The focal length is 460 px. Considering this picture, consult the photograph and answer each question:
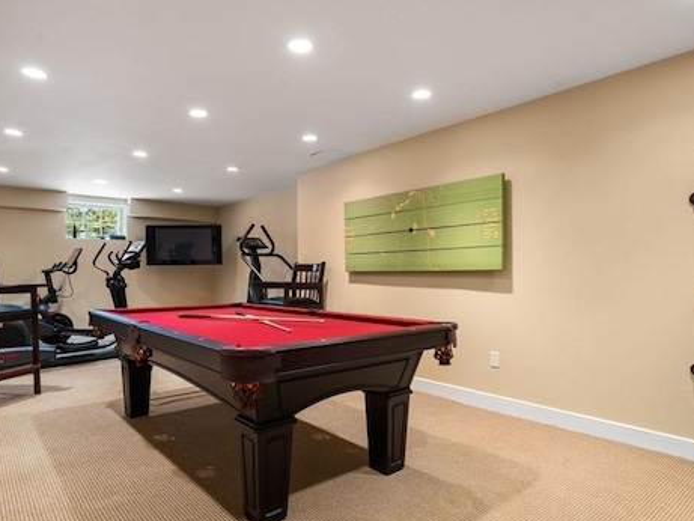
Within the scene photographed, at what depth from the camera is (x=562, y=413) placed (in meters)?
3.25

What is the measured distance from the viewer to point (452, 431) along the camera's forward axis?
124 inches

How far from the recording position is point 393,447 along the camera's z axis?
2450 millimetres

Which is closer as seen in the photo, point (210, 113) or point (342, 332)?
point (342, 332)

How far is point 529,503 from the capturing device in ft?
7.03

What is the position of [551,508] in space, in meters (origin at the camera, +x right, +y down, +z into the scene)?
(0.94, 1.14, 2.11)

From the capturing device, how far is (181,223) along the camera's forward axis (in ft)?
27.4

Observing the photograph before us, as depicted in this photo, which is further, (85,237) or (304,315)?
(85,237)

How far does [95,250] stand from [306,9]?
6.65 meters

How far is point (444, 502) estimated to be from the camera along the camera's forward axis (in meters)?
2.14

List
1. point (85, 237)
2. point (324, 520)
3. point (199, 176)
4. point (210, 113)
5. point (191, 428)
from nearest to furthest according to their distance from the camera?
1. point (324, 520)
2. point (191, 428)
3. point (210, 113)
4. point (199, 176)
5. point (85, 237)

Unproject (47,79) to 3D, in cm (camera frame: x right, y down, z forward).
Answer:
(-198, -119, 297)

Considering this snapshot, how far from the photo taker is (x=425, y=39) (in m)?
2.60

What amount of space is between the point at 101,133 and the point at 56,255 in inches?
151

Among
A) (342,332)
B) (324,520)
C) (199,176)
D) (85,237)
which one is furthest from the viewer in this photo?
(85,237)

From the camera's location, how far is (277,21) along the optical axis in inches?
93.4

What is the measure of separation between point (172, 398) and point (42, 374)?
1.98 meters

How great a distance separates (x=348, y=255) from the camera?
4948 mm

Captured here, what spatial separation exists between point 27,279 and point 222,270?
3.10 m

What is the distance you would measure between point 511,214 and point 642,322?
1.18 meters

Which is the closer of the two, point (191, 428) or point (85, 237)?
point (191, 428)

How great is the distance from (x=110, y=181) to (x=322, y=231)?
3.27 meters

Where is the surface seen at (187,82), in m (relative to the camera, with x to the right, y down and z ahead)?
(-1.09, -1.21, 3.09)
